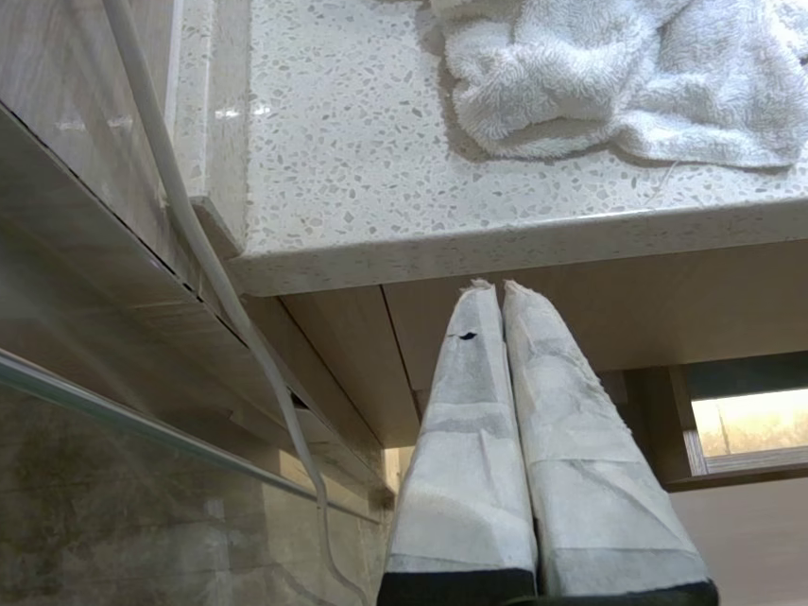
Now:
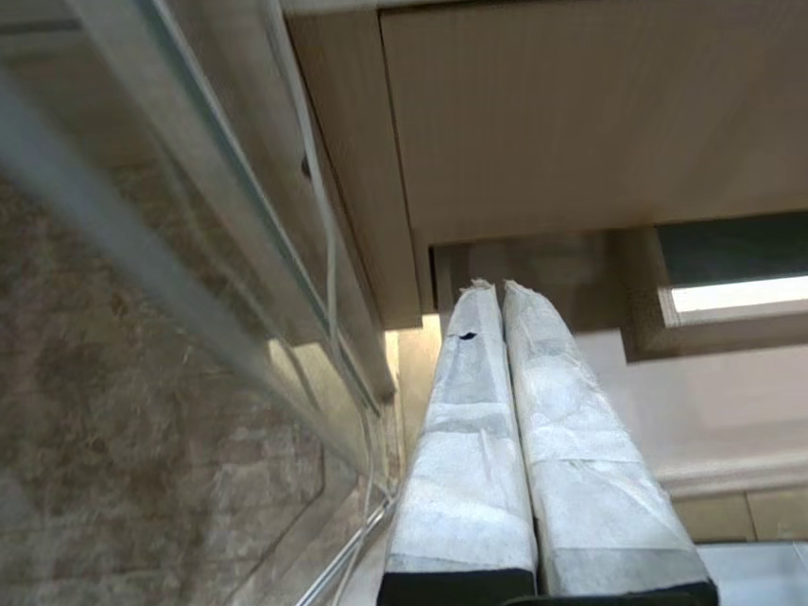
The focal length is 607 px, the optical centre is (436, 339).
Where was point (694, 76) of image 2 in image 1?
[751, 291]
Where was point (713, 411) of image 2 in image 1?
[742, 552]
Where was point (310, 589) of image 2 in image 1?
out of view
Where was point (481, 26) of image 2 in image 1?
hidden
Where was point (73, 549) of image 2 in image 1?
out of view
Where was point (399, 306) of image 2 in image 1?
[402, 434]
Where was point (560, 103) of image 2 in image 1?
[594, 315]
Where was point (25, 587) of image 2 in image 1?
out of view
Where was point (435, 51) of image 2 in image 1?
[450, 294]
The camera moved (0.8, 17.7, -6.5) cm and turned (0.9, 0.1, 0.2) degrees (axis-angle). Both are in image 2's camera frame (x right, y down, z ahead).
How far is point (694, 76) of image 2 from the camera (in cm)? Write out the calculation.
Match in image 1: (751, 291)
Lens distortion: small
Corrected for the turn = (751, 291) rotated by (-0.9, -0.1, -0.2) degrees = (749, 300)
Disparity in y = 300 - 76 = 224 px
Pixels from centre = 300 - 339 = -39 px
Depth = (focal length * move down - pixels from centre * move ahead) / disparity = (607 * 17.7 - (-39) * (-6.5)) / 224 = (10743.9 - 253.5) / 224 = 10490.4 / 224 = 46.8 cm
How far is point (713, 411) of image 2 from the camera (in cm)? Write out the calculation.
Match in image 1: (742, 552)
Lens distortion: small
Corrected for the turn = (742, 552) rotated by (-0.9, -0.1, -0.2) degrees = (743, 561)
Disparity in y = 561 - 411 = 150 px
Pixels from centre = 561 - 339 = 222 px
Depth = (focal length * move down - pixels from centre * move ahead) / disparity = (607 * 17.7 - 222 * (-6.5)) / 150 = (10743.9 - (-1443)) / 150 = 12186.9 / 150 = 81.2 cm
